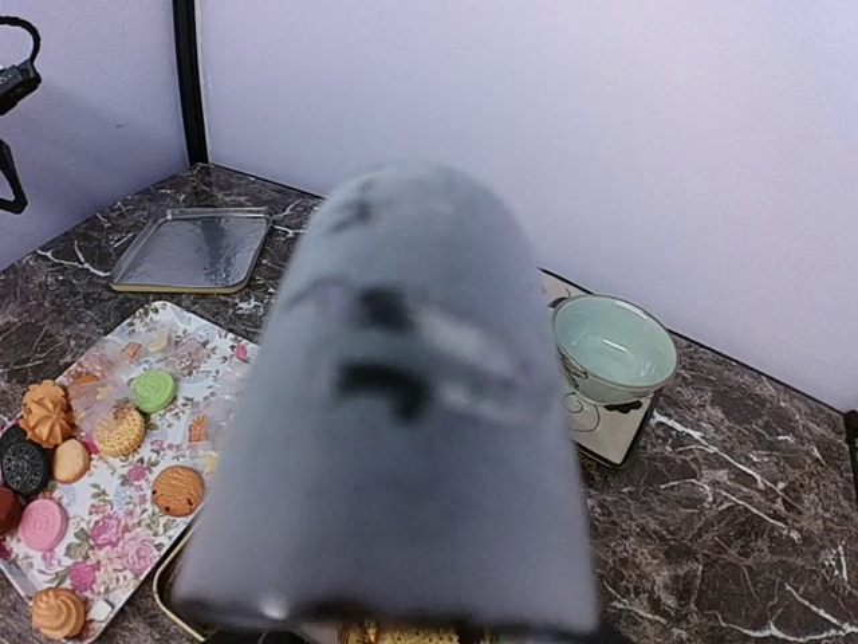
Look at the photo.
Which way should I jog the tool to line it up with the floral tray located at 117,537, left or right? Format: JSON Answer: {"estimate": "left"}
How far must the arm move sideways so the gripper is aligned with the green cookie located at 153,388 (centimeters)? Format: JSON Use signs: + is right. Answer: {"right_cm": -23.3}
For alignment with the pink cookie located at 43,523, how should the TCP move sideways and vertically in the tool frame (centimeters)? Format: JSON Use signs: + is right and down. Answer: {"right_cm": -28.3, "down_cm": 15.5}
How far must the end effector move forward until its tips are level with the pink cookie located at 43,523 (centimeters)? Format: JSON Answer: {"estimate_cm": 9.2}
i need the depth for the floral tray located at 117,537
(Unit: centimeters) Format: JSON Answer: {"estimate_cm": 25.9}
